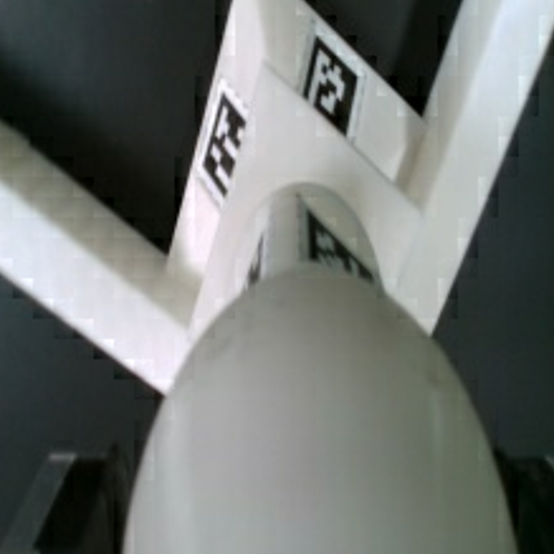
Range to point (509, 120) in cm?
15.1
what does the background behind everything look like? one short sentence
It's a plain, dark grey to black background.
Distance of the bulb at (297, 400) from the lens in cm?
5.1
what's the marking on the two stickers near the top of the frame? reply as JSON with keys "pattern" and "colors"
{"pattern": "square-grid fiducial marker", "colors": ["black", "white"]}
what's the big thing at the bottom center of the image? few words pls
a smooth, rounded, whitish bulb-shaped object
